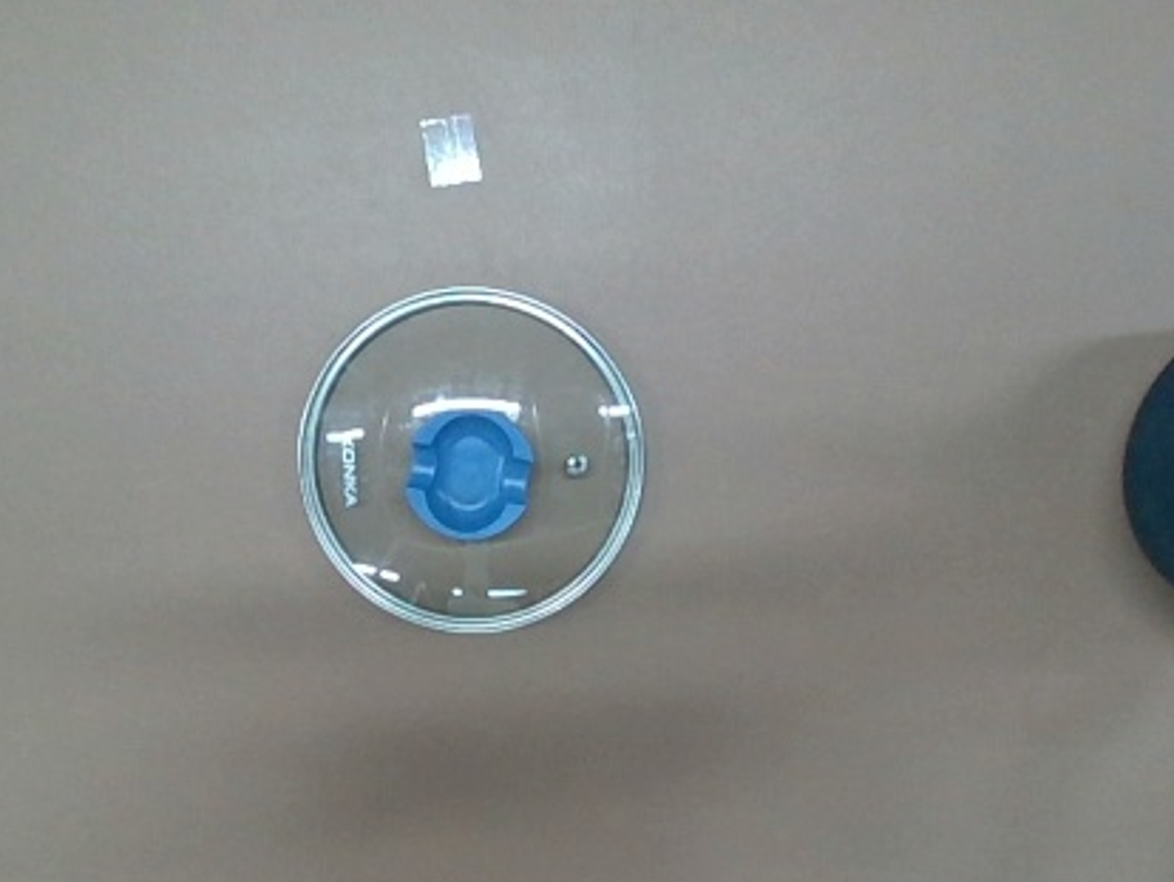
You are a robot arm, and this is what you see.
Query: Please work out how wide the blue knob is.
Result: About 5.3 cm.
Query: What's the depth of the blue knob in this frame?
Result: About 49.7 cm.
